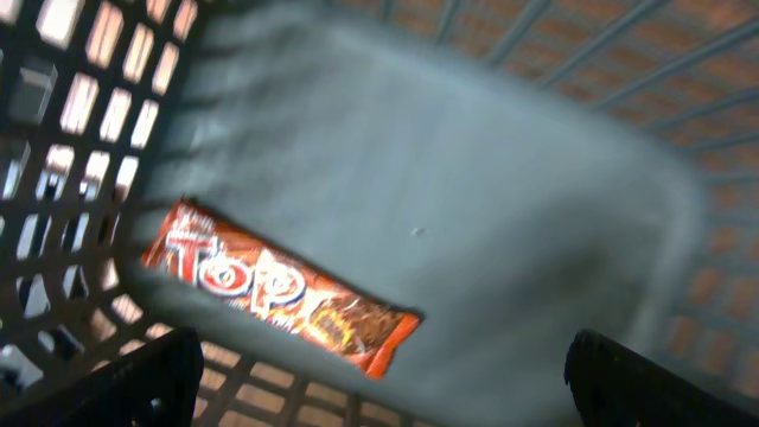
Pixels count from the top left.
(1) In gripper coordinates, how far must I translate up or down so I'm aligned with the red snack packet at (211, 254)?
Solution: Down: 5.8 centimetres
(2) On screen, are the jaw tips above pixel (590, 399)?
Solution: Yes
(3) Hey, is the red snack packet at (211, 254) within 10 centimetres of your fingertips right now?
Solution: No
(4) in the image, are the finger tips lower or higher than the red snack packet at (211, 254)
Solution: Lower
